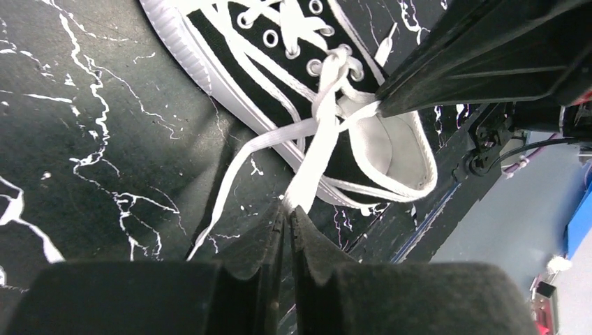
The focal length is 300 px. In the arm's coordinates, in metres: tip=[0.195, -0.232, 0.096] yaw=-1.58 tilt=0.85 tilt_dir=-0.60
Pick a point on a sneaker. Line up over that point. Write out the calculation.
Sneaker: at (272, 54)
Going straight down, the gripper lands at: (228, 176)
Gap right in the image ≈ 0.010 m
Gap up in the image ≈ 0.077 m
Image right, in the arm's axes = (cos(yaw), sin(yaw)) = (cos(-1.58), sin(-1.58)) = (-0.009, -1.000)
Image up, in the arm's axes = (-sin(yaw), cos(yaw)) = (1.000, -0.009)
Move = gap right × image right + gap up × image up = 0.010 × (-0.009, -1.000) + 0.077 × (1.000, -0.009) = (0.077, -0.011) m
Target = tip + move = (0.195, -0.232) + (0.077, -0.011) = (0.272, -0.243) m
Length of the move = √(0.077² + (-0.011)²) = 0.078 m
Already lined up (within 0.02 m)? 0.078 ≥ 0.02, so no
